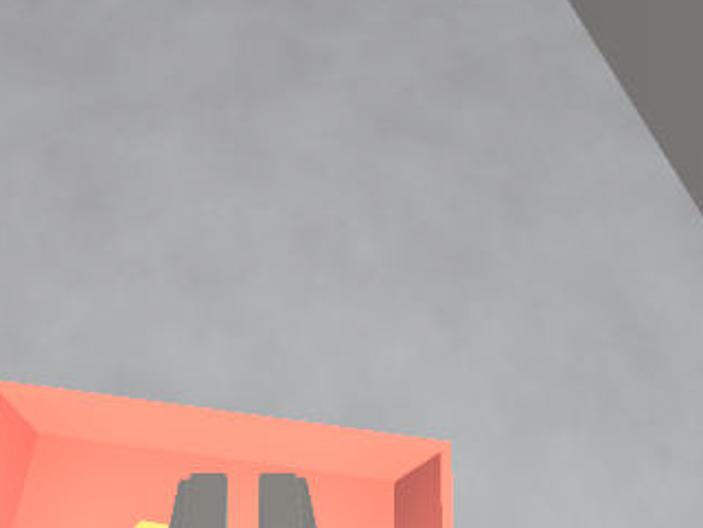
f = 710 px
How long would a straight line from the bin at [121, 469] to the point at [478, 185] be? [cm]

about 24.5 cm

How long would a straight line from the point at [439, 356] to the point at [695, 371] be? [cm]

about 13.3 cm

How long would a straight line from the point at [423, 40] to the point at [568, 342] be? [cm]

about 20.9 cm

